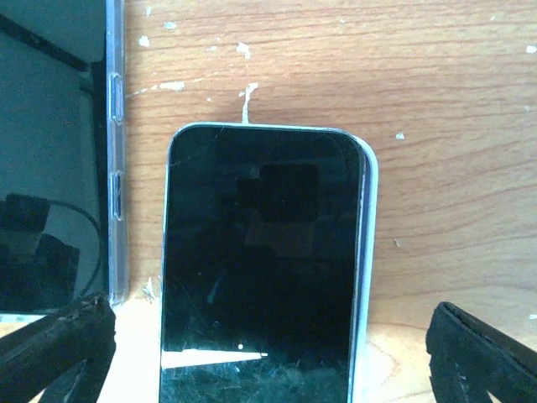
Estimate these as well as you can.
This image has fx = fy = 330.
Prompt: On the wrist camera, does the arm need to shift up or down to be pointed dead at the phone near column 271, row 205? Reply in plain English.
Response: That's a move up.

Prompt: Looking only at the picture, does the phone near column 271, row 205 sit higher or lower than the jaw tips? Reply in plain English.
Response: In the picture, the phone near column 271, row 205 appears higher than the jaw tips.

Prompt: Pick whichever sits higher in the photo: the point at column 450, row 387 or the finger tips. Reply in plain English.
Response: The finger tips are higher in the photo.

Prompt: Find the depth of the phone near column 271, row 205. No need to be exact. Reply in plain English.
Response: Around 5 inches.

